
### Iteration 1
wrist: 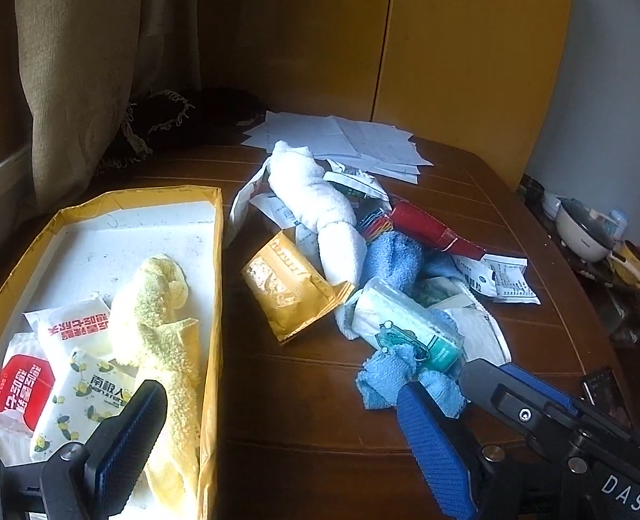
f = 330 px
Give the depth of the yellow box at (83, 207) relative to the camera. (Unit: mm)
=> 273
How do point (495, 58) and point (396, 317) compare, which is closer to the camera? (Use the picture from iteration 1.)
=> point (396, 317)

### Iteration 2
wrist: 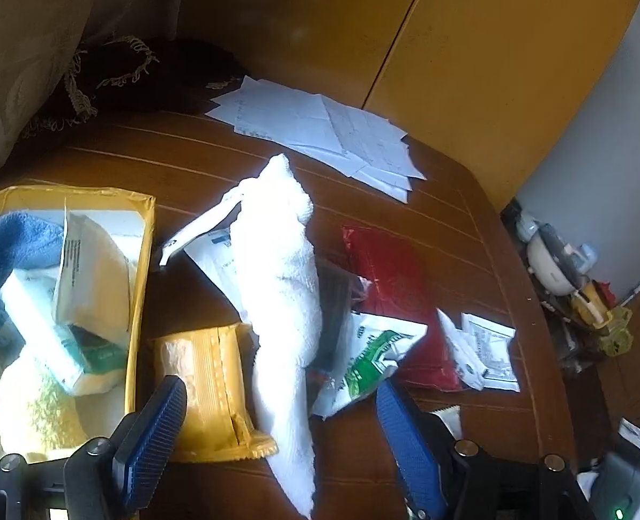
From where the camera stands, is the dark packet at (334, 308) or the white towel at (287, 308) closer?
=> white towel
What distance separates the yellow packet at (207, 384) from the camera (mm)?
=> 151
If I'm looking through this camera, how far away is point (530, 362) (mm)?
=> 332
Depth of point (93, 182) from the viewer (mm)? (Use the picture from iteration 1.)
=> 383
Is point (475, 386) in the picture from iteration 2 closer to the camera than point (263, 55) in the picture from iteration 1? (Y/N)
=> Y.
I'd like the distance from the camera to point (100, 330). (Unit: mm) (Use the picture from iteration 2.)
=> 140
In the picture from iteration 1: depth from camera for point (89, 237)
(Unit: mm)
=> 285
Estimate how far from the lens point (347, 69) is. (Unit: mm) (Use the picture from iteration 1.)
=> 633
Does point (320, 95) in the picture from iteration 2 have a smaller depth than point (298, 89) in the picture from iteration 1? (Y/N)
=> Y.
